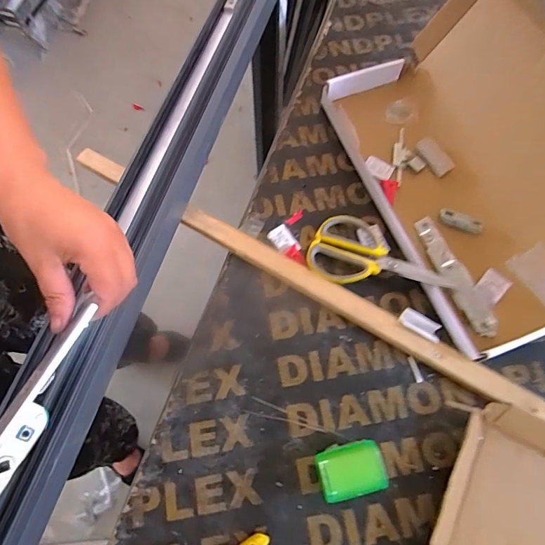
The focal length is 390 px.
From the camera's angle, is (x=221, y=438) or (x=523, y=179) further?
(x=523, y=179)

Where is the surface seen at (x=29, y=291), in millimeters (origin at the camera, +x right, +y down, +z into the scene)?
(-307, 23, 484)

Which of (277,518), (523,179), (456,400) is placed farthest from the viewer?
(523,179)

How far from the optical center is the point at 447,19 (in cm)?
53.4

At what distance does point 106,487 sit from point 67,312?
106.4 cm

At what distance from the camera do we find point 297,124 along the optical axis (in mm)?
566

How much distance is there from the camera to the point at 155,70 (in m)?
1.657

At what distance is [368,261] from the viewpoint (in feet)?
1.535

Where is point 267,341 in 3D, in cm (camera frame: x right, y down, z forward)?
(-0.7, 8.0, 45.6)

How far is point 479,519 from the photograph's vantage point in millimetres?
427

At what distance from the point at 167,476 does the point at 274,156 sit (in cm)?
41.2

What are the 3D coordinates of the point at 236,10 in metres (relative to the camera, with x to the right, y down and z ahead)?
(-0.054, -0.389, 0.568)

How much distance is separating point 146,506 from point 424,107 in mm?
611

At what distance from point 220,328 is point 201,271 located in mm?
982

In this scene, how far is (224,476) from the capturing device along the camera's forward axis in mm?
409

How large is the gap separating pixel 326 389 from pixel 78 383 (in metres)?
0.261

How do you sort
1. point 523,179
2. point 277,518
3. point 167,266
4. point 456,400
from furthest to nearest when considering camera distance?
point 167,266 > point 523,179 > point 456,400 > point 277,518

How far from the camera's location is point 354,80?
1.844 feet

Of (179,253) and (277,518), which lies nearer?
(277,518)

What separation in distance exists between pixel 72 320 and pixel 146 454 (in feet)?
0.625

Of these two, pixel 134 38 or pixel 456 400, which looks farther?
pixel 134 38

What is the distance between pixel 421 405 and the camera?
44.1cm

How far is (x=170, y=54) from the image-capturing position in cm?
167.6
